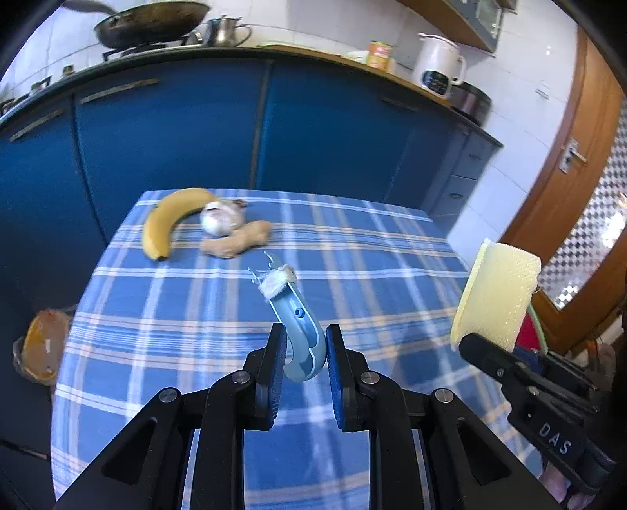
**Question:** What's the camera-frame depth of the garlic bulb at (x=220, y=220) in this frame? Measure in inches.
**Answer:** approx. 10.9in

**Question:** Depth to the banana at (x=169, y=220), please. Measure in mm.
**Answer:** approx. 269mm

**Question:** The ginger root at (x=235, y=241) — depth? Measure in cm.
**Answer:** approx. 26.9cm

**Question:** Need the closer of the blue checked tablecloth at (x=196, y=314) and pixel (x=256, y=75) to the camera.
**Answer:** the blue checked tablecloth at (x=196, y=314)

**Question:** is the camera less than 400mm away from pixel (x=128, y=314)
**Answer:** yes

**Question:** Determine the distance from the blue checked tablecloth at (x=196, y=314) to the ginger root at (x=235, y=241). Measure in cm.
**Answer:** approx. 9.6cm

